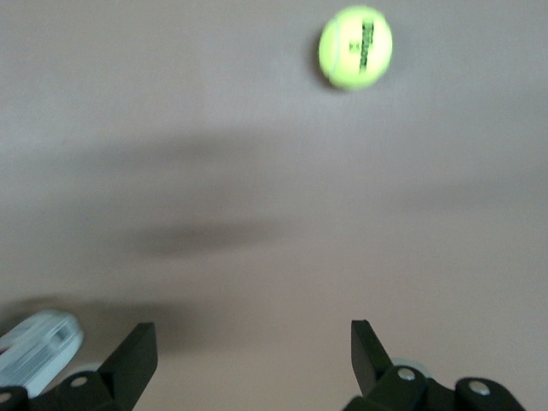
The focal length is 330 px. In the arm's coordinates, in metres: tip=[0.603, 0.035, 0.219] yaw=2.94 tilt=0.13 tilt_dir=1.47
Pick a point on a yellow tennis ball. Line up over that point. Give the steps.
Yellow tennis ball: pixel (354, 50)
Going straight down, the gripper lands at: (261, 209)
Offset right in the picture ~ 0.086 m
Offset up in the picture ~ 0.157 m
Picture right, in the arm's axes = (cos(yaw), sin(yaw)) = (cos(2.94), sin(2.94)) = (-0.980, 0.200)
Picture up, in the arm's axes = (-sin(yaw), cos(yaw)) = (-0.200, -0.980)
Move = offset right * picture right + offset up * picture up = 0.086 * (-0.980, 0.200) + 0.157 * (-0.200, -0.980) = (-0.116, -0.137) m
Target = tip + move = (0.603, 0.035) + (-0.116, -0.137) = (0.487, -0.102) m
Length of the move = sqrt((-0.116)**2 + (-0.137)**2) = 0.180 m
Lined up already (within 0.02 m)? 0.180 >= 0.02, so no
